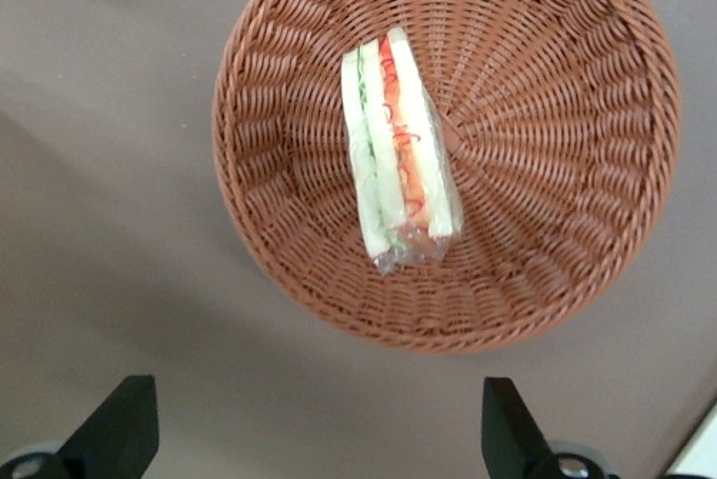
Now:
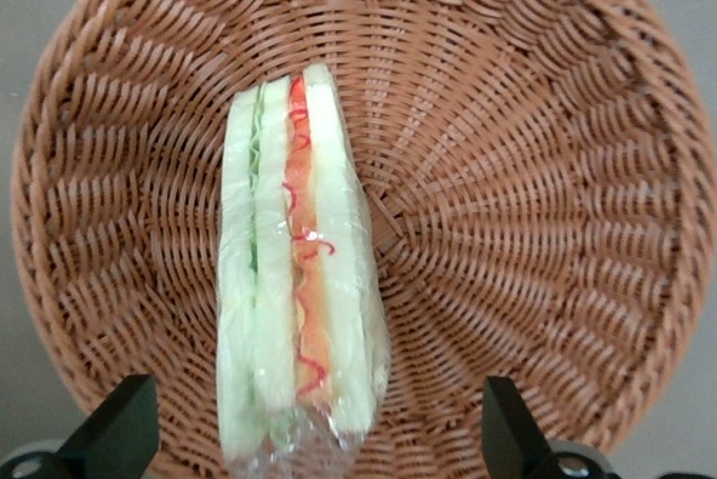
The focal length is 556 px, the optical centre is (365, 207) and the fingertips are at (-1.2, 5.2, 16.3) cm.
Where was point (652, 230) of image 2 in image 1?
[637, 112]
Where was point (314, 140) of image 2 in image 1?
[400, 77]
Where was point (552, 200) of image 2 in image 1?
[568, 103]
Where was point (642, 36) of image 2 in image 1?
out of view
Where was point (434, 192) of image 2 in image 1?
[483, 105]
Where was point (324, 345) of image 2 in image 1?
[420, 189]
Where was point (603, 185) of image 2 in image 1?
[604, 87]
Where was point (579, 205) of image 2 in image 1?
[589, 104]
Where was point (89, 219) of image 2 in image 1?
[256, 150]
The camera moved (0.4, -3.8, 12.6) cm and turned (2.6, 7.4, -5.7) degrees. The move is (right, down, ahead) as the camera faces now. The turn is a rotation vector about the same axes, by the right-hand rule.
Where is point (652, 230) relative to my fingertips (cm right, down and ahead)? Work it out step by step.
In image 1: (637, 112)
Lens distortion: small
Without the rotation = (637, 112) rotated by (-2.6, -7.4, 5.7) degrees = (558, 164)
Parallax in x = 558 - 652 = -94 px
Pixels from centre = 558 - 365 = 193 px
Depth = (focal length * move right - pixels from centre * move ahead) / parallax = (556 * 0.4 - 193 * 12.6) / (-94) = (222.4 - 2431.8) / (-94) = -2209.4 / (-94) = 23.5 cm
Right of the camera = (x - centre x) * depth / focal length = (652 - 365) * 23.5 / 556 = 12.1 cm
Down from the camera = (y - centre y) * depth / focal length = (230 - 207) * 23.5 / 556 = 1.0 cm
From the fingertips = (right, down, depth) - fingertips = (12.1, 1.0, 23.5) - (-1.2, 5.2, 16.3) = (13.3, -4.2, 7.2) cm
Would the fingertips close on that exact spot? no
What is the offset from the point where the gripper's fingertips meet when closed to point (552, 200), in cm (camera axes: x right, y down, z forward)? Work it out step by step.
In image 1: (568, 103)
Lens distortion: small
Without the rotation = (568, 103) rotated by (-2.6, -7.4, 5.7) degrees = (496, 149)
Parallax in x = 496 - 552 = -56 px
Pixels from centre = 496 - 365 = 131 px
Depth = (focal length * move right - pixels from centre * move ahead) / parallax = (556 * 0.4 - 131 * 12.6) / (-56) = (222.4 - 1650.6) / (-56) = -1428.2 / (-56) = 25.5 cm
Right of the camera = (x - centre x) * depth / focal length = (552 - 365) * 25.5 / 556 = 8.6 cm
Down from the camera = (y - centre y) * depth / focal length = (200 - 207) * 25.5 / 556 = -0.3 cm
From the fingertips = (right, down, depth) - fingertips = (8.6, -0.3, 25.5) - (-1.2, 5.2, 16.3) = (9.8, -5.5, 9.2) cm
Would the fingertips close on that exact spot? no
